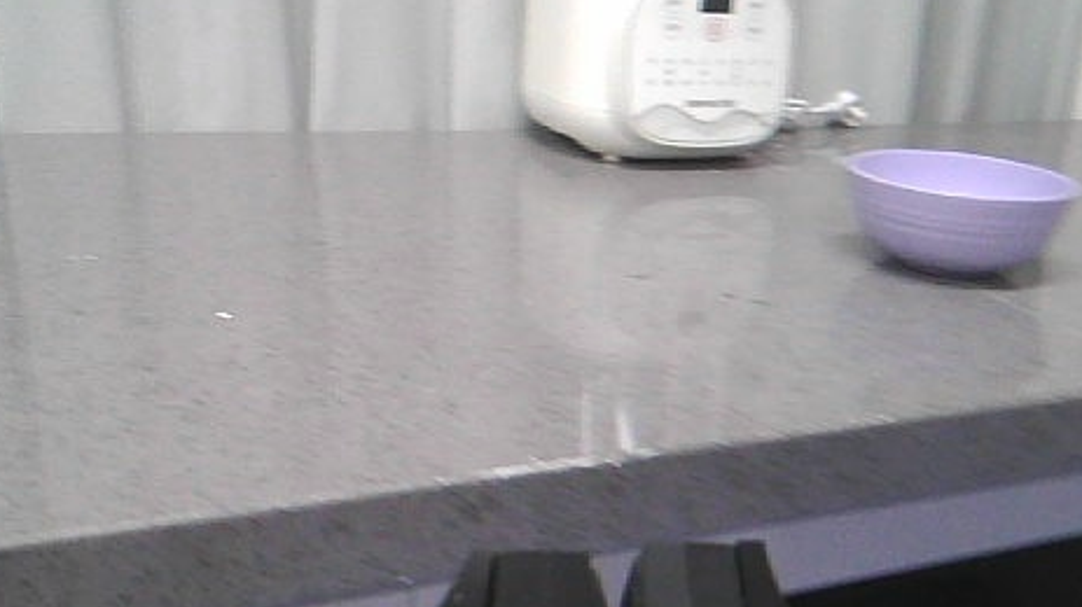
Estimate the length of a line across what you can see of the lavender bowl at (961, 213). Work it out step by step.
Actual span: about 11.4 cm
Edge pixels: (854, 204), (1057, 222)
Span in pixels = sqrt((1057 - 854)^2 + (222 - 204)^2) = 204 px
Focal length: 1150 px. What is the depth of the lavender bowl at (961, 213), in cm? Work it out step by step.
Depth = focal length * actual span / span in pixels = 1150 * 11.4 / 204 = 64.3 cm
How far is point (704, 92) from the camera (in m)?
0.911
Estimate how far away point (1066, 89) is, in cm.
131.4
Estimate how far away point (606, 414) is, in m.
0.480
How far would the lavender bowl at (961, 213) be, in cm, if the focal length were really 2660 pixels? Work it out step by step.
Depth = focal length * actual span / span in pixels = 2660 * 11.4 / 204 = 148.6 cm
